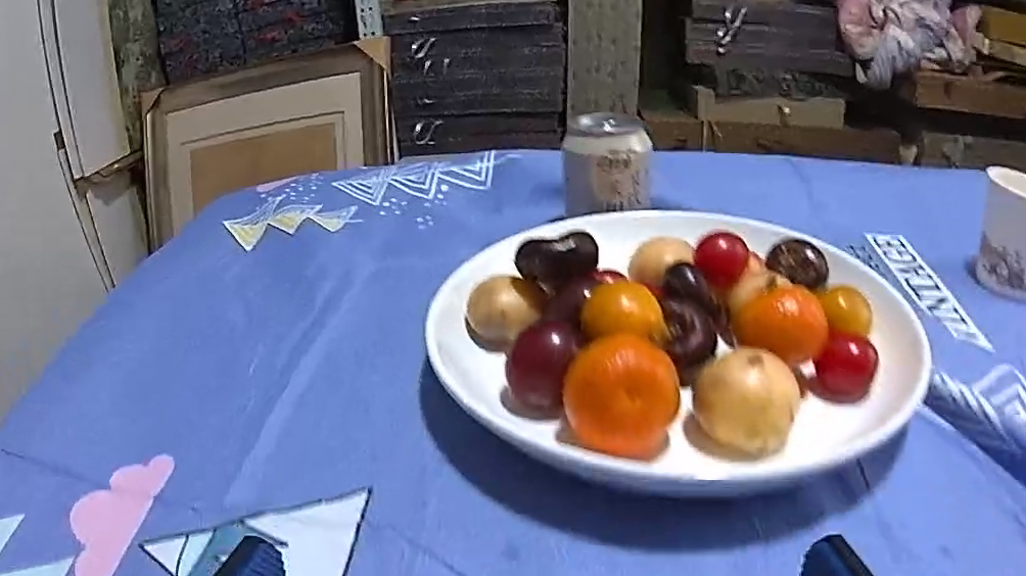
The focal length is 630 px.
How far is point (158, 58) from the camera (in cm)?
128.7
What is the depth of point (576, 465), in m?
0.222
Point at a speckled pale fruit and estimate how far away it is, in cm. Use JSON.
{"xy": [746, 393], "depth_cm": 24.1}
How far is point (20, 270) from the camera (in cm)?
97.3
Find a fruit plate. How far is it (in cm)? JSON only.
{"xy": [679, 477], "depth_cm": 20.7}
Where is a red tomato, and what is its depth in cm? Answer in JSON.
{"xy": [848, 362], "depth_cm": 27.0}
